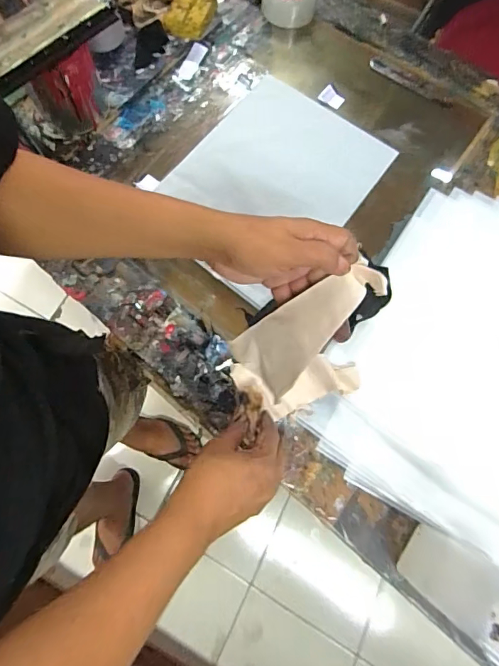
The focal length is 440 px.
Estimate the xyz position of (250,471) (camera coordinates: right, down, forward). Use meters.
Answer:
(0.000, 0.122, 0.469)

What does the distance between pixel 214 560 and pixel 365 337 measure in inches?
36.69

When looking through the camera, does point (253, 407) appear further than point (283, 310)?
Yes

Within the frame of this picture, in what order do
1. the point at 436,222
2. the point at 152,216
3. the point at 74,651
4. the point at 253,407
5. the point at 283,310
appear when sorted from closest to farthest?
the point at 74,651, the point at 152,216, the point at 283,310, the point at 253,407, the point at 436,222

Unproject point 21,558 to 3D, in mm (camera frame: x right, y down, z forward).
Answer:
(-173, 158, 374)

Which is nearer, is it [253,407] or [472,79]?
[253,407]

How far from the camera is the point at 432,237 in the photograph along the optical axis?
2.236 feet

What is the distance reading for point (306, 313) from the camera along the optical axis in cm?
40.4

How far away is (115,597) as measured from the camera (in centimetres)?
36.0

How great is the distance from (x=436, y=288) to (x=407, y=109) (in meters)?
0.316

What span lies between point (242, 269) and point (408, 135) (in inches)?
20.03

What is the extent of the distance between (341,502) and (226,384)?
0.646ft

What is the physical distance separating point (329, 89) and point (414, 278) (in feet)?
1.166

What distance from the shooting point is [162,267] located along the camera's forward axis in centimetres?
64.5

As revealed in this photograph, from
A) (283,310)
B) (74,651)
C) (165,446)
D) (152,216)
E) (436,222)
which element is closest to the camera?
(74,651)

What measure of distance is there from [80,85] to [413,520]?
2.346 ft

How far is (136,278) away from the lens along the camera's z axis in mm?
634

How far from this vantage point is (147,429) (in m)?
1.359

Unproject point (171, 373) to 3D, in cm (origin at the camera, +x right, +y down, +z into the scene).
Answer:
(-10.5, 4.0, 60.8)

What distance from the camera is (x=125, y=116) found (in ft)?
2.226

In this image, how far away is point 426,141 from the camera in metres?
0.699

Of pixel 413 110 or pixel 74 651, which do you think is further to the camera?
pixel 413 110

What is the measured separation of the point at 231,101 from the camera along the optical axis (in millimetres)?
684
